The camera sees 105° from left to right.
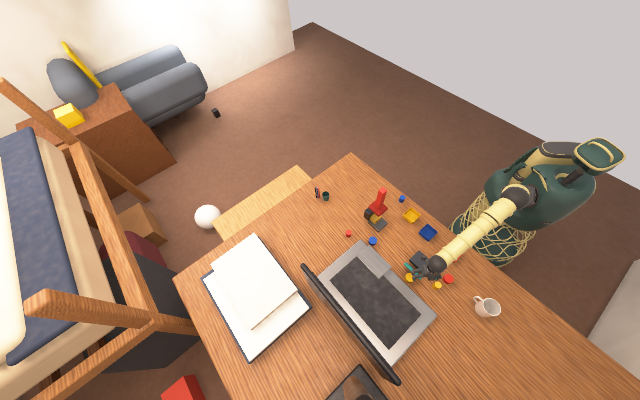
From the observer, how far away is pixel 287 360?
1414 mm

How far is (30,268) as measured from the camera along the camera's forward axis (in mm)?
1244

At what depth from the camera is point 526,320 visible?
1445 millimetres

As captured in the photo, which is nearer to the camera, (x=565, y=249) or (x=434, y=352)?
(x=434, y=352)

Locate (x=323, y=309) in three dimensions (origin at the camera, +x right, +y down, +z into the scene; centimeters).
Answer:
(2.2, 68.1, 154.3)

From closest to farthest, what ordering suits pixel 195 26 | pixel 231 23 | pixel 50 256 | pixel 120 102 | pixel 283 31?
pixel 50 256 < pixel 120 102 < pixel 195 26 < pixel 231 23 < pixel 283 31

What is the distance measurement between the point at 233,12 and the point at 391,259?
3.97 m

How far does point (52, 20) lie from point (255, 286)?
3.47 m

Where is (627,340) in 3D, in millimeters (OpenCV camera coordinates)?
(2095, 957, 1691)

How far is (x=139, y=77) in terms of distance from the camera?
10.459 feet

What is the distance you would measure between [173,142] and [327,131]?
2156 mm

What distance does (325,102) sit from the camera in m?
3.72

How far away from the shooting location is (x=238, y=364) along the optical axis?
1418 mm

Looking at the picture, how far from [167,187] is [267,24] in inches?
116.68

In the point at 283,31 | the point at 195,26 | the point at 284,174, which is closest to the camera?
the point at 284,174

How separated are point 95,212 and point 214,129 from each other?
2.13 metres

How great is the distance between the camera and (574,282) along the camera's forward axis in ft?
7.27

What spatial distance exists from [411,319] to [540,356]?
69.6cm

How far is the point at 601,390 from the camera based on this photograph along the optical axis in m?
1.26

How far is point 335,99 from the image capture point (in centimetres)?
374.1

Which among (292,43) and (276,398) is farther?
(292,43)

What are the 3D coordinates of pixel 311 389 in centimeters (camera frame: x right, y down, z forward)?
(-4.6, 102.2, 133.8)

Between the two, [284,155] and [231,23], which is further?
[231,23]
